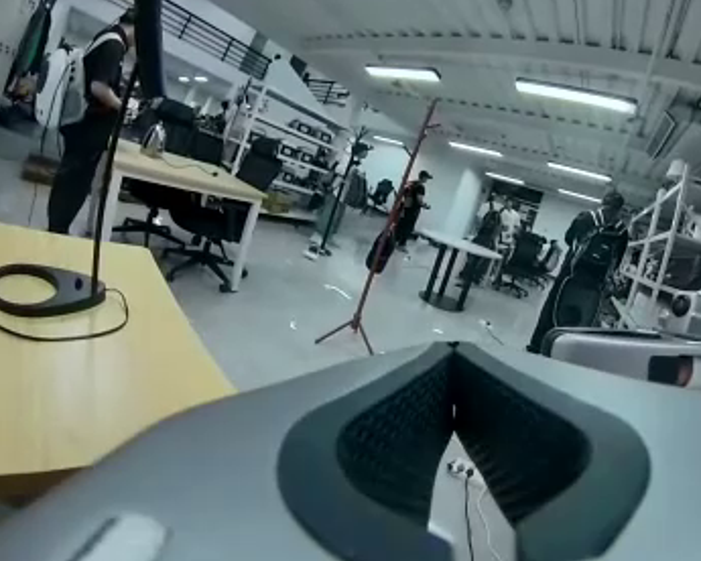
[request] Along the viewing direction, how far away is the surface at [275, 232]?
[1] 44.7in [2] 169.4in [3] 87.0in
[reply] [2] 169.4in
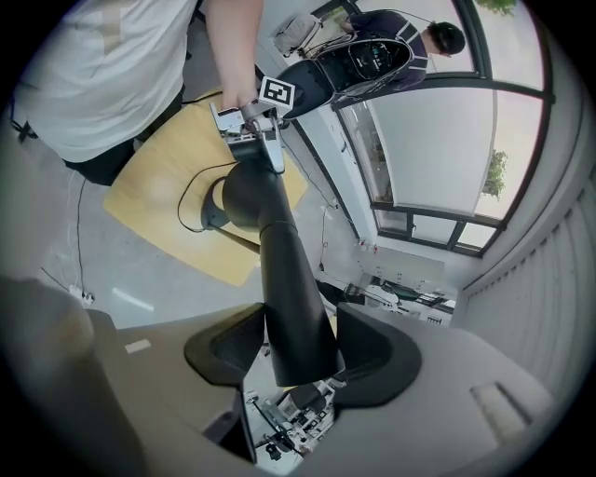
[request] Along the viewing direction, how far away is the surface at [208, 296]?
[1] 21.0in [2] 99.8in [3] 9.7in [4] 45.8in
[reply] [4] 45.8in
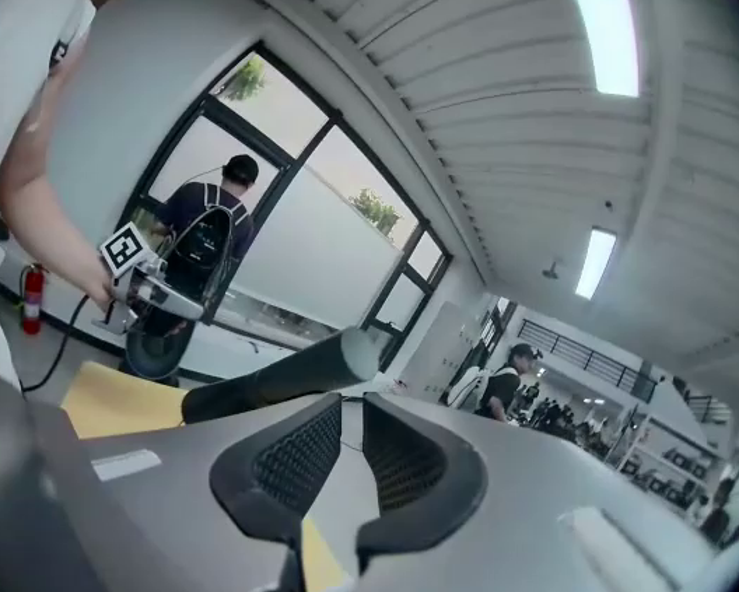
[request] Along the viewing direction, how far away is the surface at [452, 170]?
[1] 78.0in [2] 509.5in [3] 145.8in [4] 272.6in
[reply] [1] 78.0in
